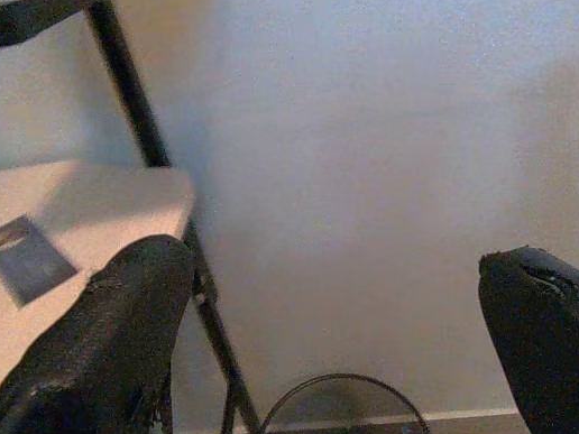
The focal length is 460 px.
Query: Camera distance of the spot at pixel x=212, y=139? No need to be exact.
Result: about 19 inches
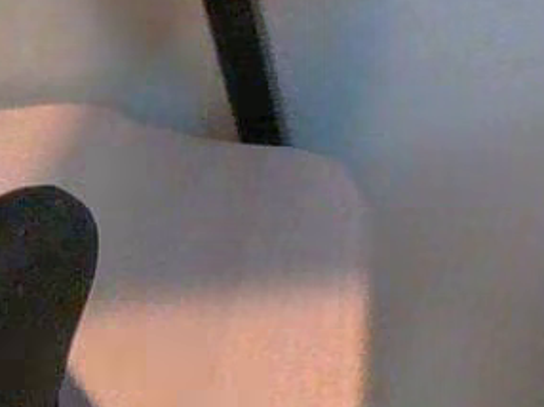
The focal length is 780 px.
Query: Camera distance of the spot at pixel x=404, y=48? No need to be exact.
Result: about 14 inches
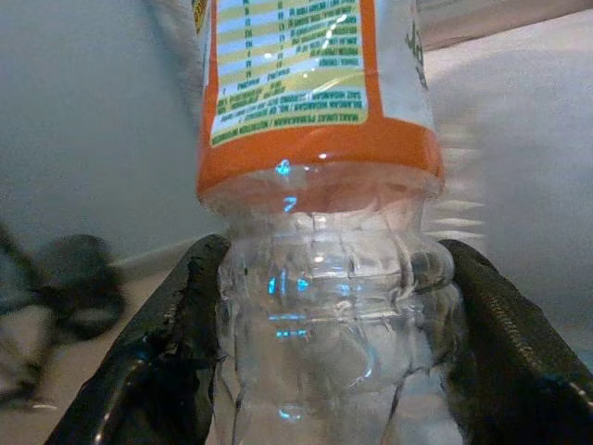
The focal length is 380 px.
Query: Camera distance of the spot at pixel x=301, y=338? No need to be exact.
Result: about 3 inches
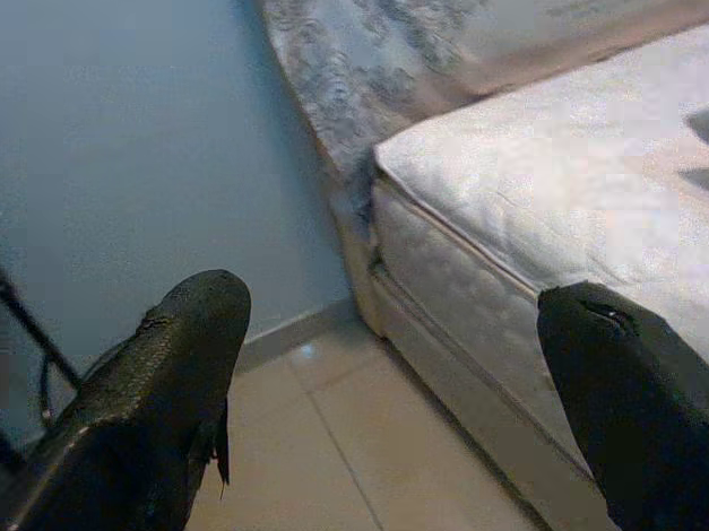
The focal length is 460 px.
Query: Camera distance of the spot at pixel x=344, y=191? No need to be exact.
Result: about 38 inches
